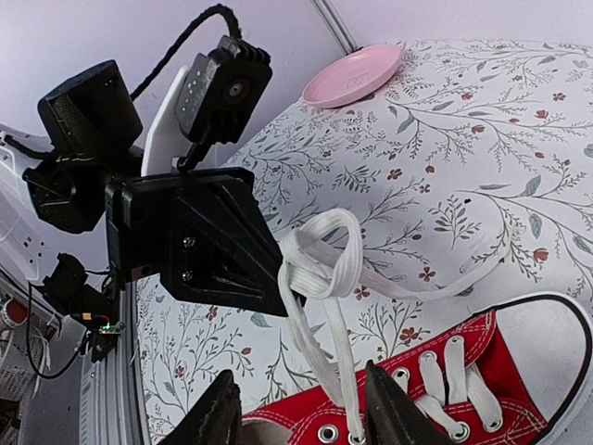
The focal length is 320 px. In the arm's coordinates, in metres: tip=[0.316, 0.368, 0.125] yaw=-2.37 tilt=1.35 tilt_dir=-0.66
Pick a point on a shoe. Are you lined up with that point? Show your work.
Shoe: at (503, 377)
Where the gripper would land, going straight down: (403, 428)
Gap right in the image: about 0.064 m
Gap up in the image: about 0.000 m
Image right, in the arm's axes = (cos(yaw), sin(yaw)) = (cos(-2.37), sin(-2.37)) = (-0.717, -0.697)
Image up, in the arm's axes = (-sin(yaw), cos(yaw)) = (0.697, -0.717)
Move = gap right * image right + gap up * image up = 0.064 * (-0.717, -0.697) + 0.000 * (0.697, -0.717) = (-0.046, -0.045) m
New position = tip + move = (0.316, 0.368) + (-0.046, -0.045) = (0.270, 0.323) m
Length of the move = sqrt((-0.046)^2 + (-0.045)^2) = 0.064 m
Lined up (within 0.02 m)? 0.064 >= 0.02, so no
